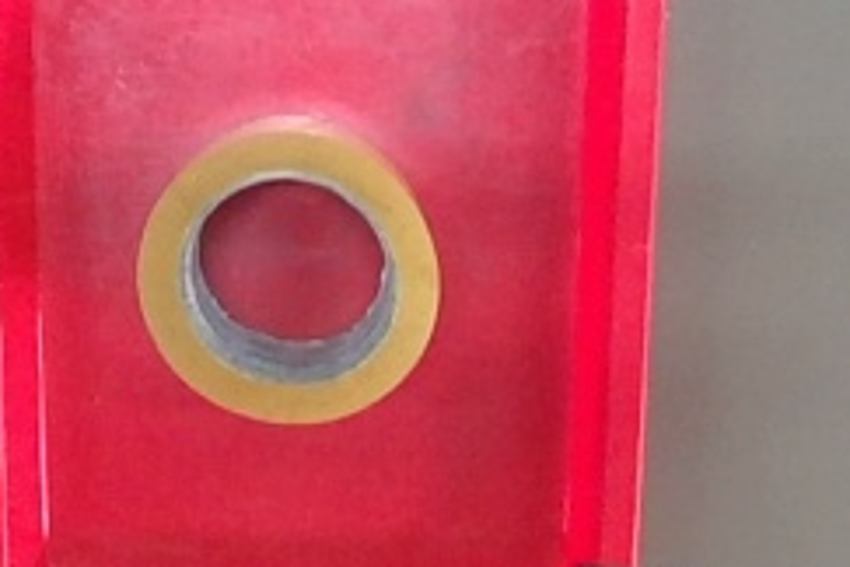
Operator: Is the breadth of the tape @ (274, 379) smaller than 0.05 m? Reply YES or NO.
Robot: NO
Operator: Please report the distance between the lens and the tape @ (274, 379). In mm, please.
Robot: 507 mm, roughly.
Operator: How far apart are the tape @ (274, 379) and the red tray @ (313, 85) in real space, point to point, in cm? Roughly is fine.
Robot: It's about 12 cm.
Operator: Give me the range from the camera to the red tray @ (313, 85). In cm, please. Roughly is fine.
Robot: The camera is 53 cm from the red tray @ (313, 85).
